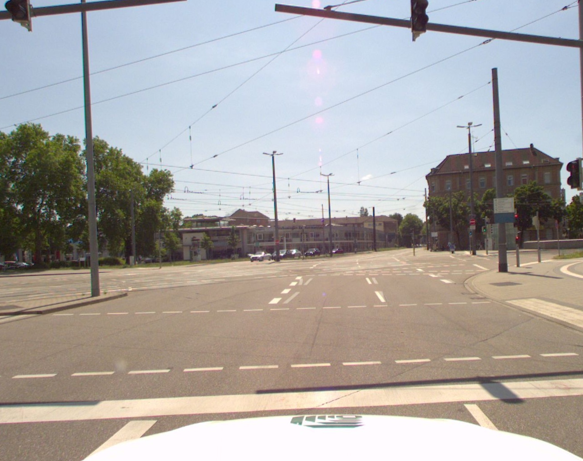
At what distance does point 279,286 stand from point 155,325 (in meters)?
9.42

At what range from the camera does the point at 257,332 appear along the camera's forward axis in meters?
8.17

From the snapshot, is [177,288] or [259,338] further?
[177,288]

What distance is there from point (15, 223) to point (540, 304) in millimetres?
68234

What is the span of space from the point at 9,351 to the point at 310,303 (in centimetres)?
739

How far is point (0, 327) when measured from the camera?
9.82 metres

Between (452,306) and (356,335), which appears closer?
(356,335)

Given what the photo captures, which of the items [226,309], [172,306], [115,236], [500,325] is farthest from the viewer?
[115,236]

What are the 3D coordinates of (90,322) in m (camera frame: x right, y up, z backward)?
(-4.52, -2.09, -10.21)

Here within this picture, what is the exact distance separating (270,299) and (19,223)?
59374 millimetres

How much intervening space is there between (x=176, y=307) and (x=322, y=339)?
21.0 ft

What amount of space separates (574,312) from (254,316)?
7.15 metres

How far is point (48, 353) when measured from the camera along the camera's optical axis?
7.01m

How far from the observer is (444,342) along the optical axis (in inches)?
265

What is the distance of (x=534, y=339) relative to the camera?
687cm

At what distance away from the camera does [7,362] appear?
648cm

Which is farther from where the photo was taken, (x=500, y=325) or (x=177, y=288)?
(x=177, y=288)

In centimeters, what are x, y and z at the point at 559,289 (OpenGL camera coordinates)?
(832, -181, -1298)

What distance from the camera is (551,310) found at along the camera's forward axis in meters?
9.60

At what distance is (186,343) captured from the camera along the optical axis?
7463 millimetres

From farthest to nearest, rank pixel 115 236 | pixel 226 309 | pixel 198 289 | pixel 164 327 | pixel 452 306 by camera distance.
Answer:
pixel 115 236 > pixel 198 289 > pixel 226 309 > pixel 452 306 > pixel 164 327

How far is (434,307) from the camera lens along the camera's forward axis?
11.0 m

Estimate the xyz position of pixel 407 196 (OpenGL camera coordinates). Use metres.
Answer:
(9.52, 2.71, -35.13)
